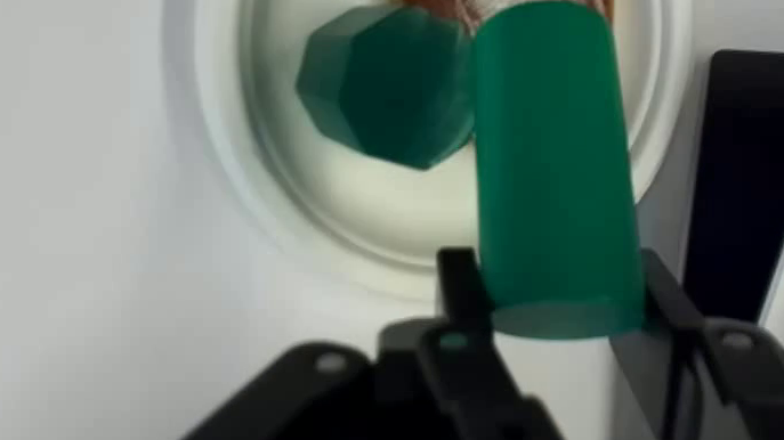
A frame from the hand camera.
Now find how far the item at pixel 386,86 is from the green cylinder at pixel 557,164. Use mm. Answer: 60 mm
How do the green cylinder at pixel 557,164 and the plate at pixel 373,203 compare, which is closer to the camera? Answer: The green cylinder
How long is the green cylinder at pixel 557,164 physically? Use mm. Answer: 66 mm
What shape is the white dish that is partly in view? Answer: The white dish is round.
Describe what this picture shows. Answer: A black gripper is at a green cylindrical object above a round white plate that holds a dark green faceted object, with a black flat object off to the right.
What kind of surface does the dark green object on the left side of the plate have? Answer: Flat, angular facets
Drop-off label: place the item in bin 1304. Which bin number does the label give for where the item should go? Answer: The item should go in bin 1304.
